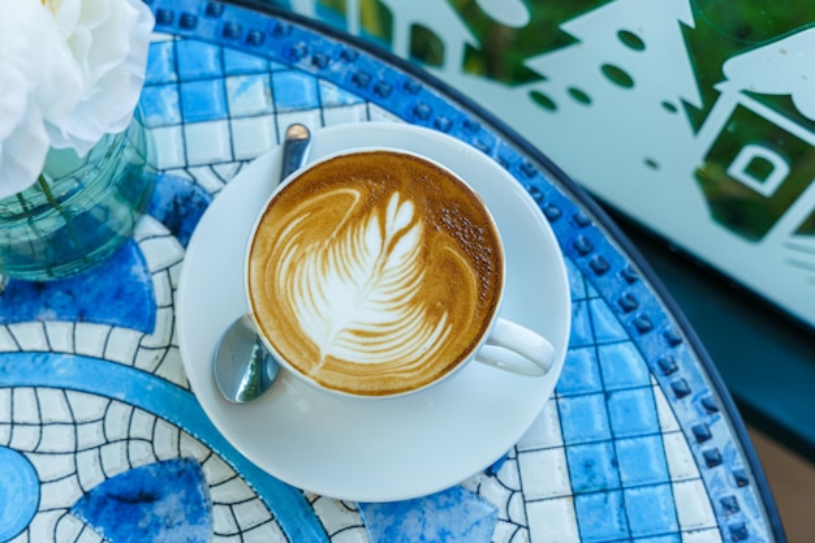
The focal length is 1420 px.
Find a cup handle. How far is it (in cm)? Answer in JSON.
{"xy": [517, 349], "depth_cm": 53.1}
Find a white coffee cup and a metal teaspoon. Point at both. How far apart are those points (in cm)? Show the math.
White coffee cup: at (406, 294), depth ≈ 53.7 cm
Metal teaspoon: at (241, 335), depth ≈ 56.0 cm
Difference in the image plane ≈ 6.7 cm
Depth difference = 56.0 − 53.7 = 2.3 cm
Distance = √(difference in the image plane² + depth difference²) = √(6.7² + 2.3²) = 7.1 cm
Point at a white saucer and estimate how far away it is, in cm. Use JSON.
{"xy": [400, 423], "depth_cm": 55.4}
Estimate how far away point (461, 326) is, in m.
0.530
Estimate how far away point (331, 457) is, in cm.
54.8
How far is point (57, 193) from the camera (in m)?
0.549
